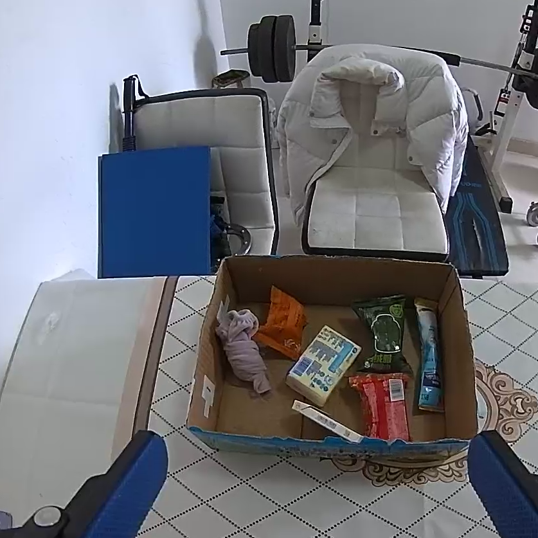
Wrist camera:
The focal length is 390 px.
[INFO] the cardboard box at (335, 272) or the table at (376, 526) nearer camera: table
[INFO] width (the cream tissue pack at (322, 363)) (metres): 0.063
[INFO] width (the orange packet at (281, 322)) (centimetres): 5.6
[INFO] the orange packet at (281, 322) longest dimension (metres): 0.083
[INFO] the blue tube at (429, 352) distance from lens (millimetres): 553
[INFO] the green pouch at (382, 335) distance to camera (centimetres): 54.4
